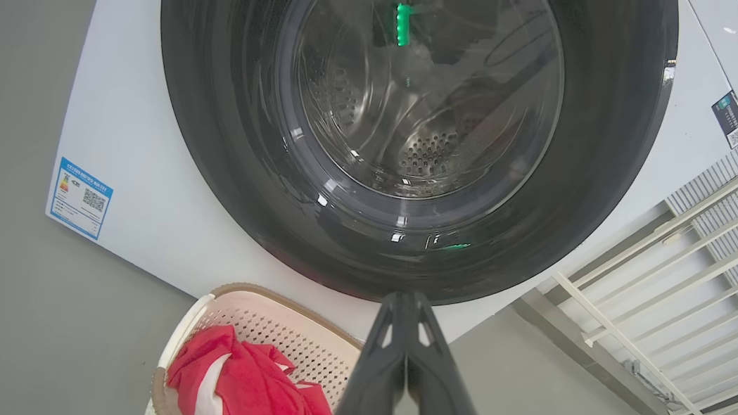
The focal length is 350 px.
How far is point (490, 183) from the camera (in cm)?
42.1
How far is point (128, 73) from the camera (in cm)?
35.4
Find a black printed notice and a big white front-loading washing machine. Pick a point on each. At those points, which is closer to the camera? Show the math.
Black printed notice: at (728, 111), depth: about 35.9 cm
Big white front-loading washing machine: at (340, 152), depth: about 43.3 cm
Compare the depths: 35.9 < 43.3
Closer to the camera: black printed notice
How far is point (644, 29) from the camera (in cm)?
28.7
